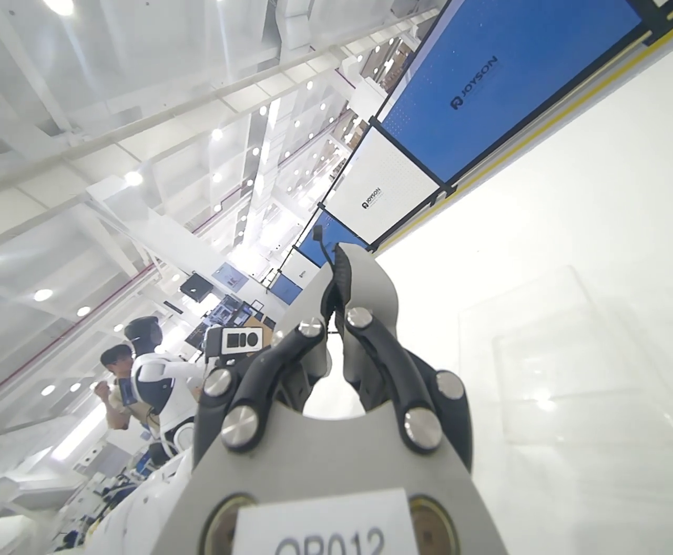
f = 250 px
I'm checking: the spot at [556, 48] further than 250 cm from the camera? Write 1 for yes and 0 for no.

0

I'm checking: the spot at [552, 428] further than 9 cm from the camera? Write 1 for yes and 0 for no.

1

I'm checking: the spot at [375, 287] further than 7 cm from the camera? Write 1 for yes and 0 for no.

1

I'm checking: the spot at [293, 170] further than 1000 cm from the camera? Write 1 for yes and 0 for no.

0

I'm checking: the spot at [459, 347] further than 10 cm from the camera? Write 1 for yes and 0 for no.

1

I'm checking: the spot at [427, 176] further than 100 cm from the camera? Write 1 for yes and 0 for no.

1

